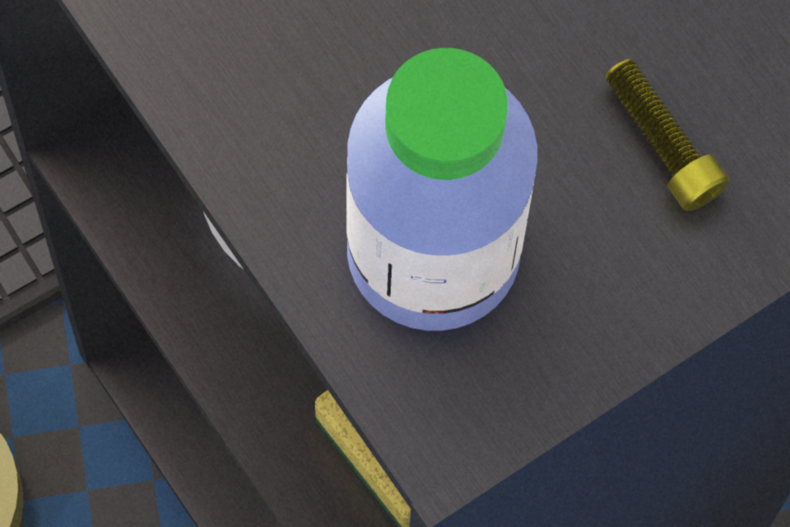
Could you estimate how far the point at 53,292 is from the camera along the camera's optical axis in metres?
1.347

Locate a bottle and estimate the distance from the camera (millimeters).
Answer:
[439,191], 693 millimeters

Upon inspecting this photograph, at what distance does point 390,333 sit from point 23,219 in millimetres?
611

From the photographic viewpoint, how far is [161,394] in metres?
1.335

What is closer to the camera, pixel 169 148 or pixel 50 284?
pixel 169 148

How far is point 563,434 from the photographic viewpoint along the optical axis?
2.501 ft

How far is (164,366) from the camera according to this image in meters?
1.339

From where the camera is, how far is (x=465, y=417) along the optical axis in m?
0.764

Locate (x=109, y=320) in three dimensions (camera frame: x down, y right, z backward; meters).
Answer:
(0.027, -0.134, -1.308)

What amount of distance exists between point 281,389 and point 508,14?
0.932ft

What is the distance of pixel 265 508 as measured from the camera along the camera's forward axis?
131.7 centimetres

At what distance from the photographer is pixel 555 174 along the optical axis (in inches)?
31.03

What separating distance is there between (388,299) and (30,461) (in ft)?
1.984

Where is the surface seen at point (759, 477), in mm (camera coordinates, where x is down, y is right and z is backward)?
(80, 137, -1048)

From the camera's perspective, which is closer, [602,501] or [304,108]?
[304,108]

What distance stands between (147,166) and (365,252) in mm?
354

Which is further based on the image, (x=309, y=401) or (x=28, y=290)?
(x=28, y=290)

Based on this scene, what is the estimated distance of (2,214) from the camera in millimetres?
1358
